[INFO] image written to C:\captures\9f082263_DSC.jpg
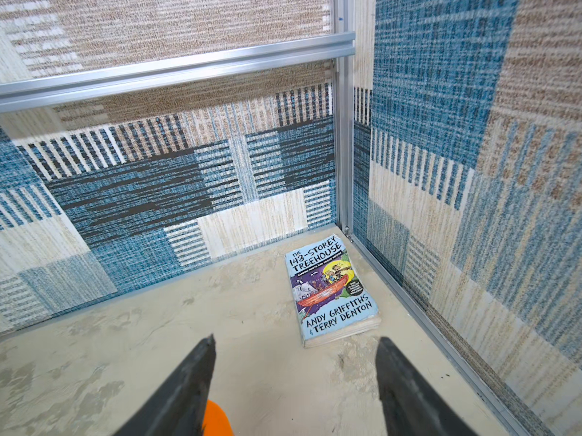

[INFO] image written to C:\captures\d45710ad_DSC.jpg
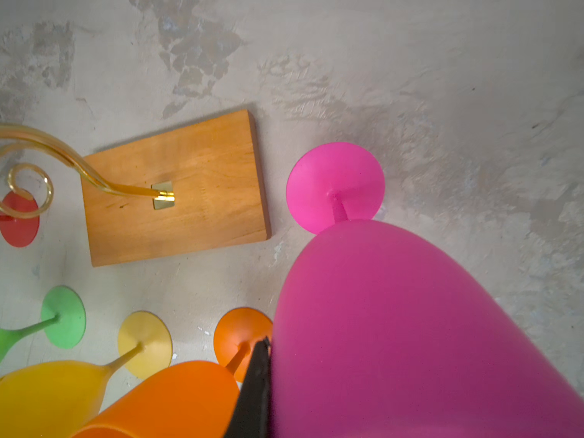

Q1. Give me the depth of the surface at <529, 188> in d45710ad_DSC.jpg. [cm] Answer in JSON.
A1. {"answer_cm": 22.9}

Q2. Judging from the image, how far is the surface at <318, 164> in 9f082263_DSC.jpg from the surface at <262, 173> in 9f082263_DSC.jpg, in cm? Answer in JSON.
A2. {"answer_cm": 13.5}

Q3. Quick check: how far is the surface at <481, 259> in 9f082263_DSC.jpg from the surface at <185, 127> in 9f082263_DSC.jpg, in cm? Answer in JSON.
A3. {"answer_cm": 51.2}

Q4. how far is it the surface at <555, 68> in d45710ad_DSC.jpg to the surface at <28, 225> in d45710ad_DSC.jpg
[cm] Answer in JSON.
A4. {"answer_cm": 58.6}

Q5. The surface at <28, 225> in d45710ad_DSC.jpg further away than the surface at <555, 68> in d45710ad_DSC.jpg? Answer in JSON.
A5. {"answer": true}

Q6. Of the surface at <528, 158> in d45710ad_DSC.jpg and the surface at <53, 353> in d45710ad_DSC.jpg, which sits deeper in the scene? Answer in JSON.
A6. {"answer": "surface at <53, 353> in d45710ad_DSC.jpg"}

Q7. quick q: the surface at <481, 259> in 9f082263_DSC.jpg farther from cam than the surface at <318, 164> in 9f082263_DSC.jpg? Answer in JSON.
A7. {"answer": false}

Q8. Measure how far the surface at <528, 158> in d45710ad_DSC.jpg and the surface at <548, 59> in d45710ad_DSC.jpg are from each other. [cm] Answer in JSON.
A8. {"answer_cm": 7.5}

